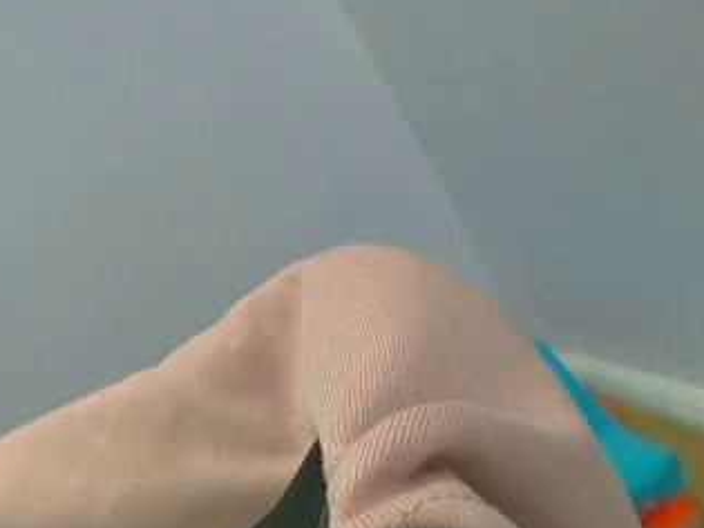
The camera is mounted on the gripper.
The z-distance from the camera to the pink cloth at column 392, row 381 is 12.0 cm.
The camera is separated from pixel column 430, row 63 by 77.5 cm.
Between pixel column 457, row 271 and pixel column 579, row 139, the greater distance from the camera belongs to pixel column 457, row 271.
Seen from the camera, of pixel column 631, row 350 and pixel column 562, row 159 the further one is pixel column 631, row 350.
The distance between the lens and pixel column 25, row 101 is 66.6 cm.
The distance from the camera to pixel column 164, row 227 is 74.1 cm.
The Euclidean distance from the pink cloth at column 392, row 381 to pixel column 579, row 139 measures 61.2 cm.
